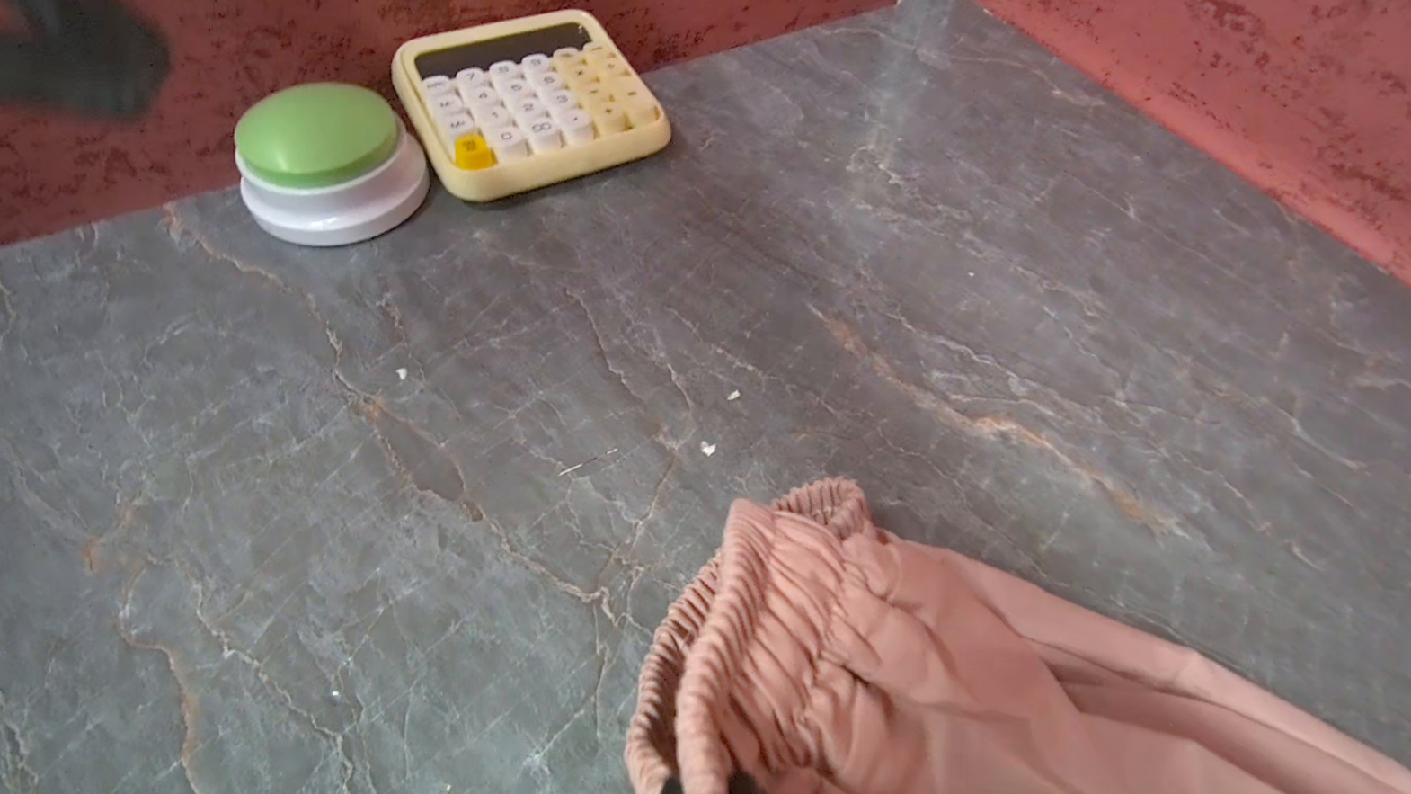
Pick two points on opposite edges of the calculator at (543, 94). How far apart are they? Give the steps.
Physical size ≈ 12.3 cm
Edges: (416, 129), (633, 70)
Size in pixels = √((633 − 416)² + (129 − 70)²) = 225 px
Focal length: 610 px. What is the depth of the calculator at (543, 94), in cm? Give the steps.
Depth = focal length × physical size / size in pixels = 610 × 12.3 / 225 = 33.3 cm
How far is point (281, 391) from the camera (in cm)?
25.3
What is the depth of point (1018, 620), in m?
0.201
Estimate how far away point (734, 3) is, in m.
0.455
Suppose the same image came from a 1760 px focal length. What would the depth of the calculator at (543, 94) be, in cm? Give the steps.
Depth = focal length × physical size / size in pixels = 1760 × 12.3 / 225 = 96.2 cm
